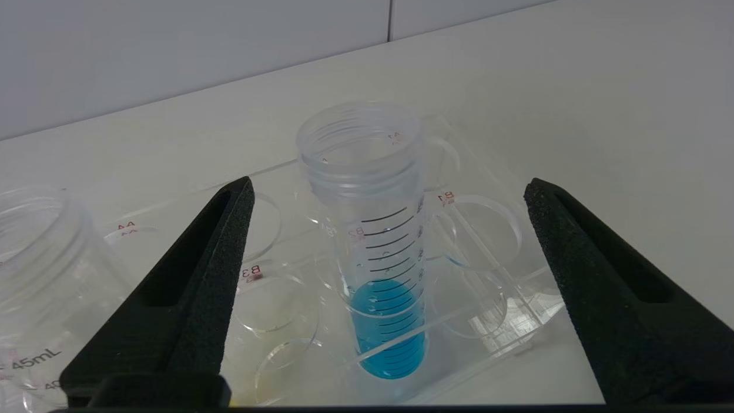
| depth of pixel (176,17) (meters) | 0.241 |
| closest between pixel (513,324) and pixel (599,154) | pixel (513,324) |
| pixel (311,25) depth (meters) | 0.286 |
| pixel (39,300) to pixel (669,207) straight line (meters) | 0.357 |
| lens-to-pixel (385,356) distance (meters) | 0.173 |
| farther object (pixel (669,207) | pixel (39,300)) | pixel (669,207) |
